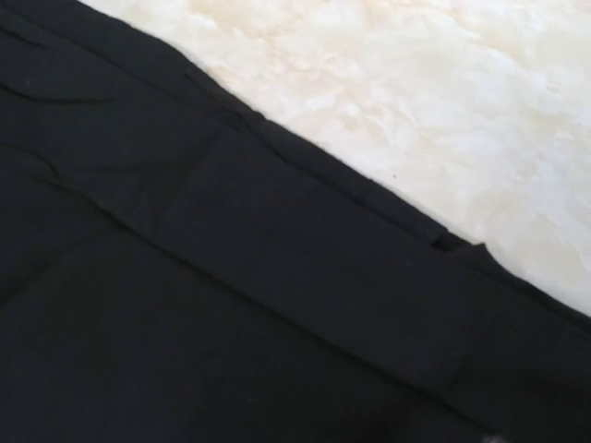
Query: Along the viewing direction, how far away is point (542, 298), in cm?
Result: Roughly 16.0 centimeters.
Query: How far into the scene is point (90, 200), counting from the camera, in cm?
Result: Roughly 17.4 centimeters.
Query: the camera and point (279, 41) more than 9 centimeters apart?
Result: Yes.
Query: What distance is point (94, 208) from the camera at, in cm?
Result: Roughly 17.3 centimeters.
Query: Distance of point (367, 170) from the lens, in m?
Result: Roughly 0.188 meters.
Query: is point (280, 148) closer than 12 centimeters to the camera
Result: No.
